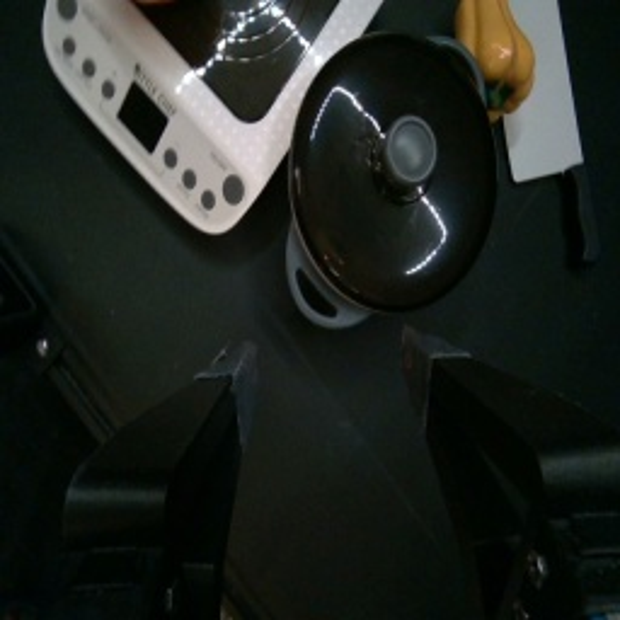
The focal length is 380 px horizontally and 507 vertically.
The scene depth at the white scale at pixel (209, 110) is 0.23 m.
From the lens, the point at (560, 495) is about 0.07 m away.
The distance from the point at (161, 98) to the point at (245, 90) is 0.05 m.
